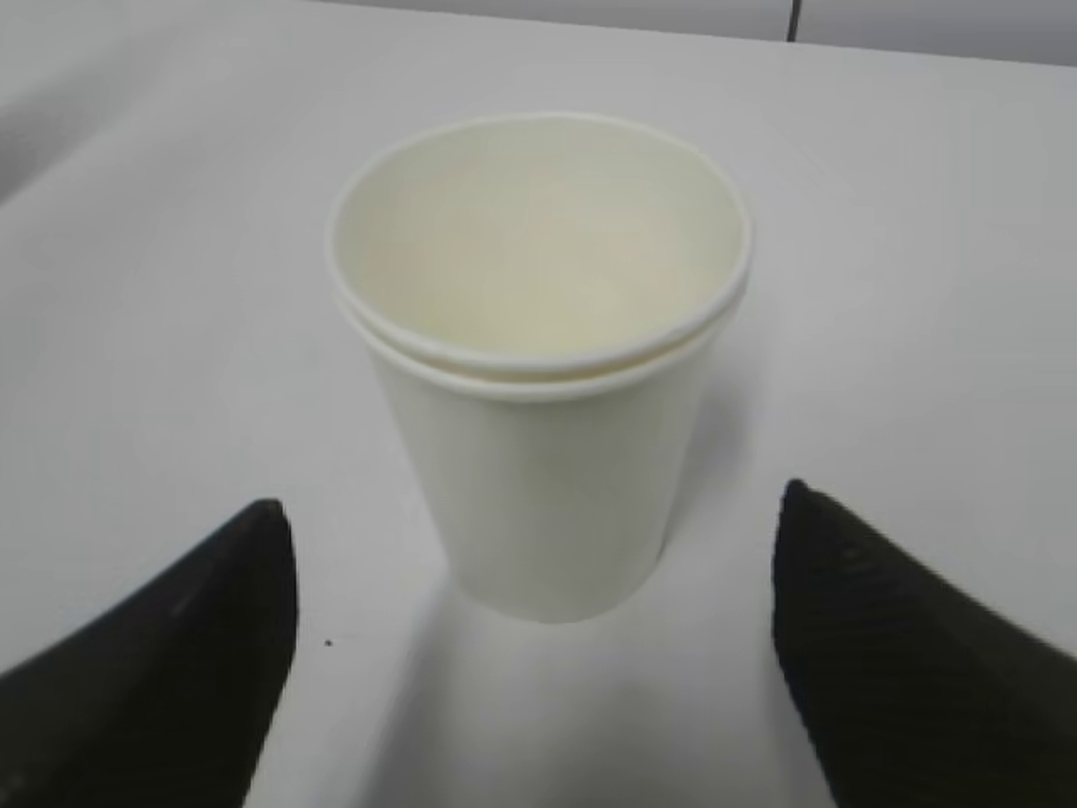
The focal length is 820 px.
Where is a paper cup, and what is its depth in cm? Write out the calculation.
Pixel: (541, 270)
Opposite edges: (484, 119), (662, 539)
Size in the image = sqrt((662 - 484)^2 + (539 - 119)^2) = 456 px
Physical size ≈ 9.6 cm
Depth = focal length * physical size / size in the image = 820 * 9.6 / 456 = 17.3 cm
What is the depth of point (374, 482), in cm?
21.4
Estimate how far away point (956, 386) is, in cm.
22.9
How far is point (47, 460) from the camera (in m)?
0.225
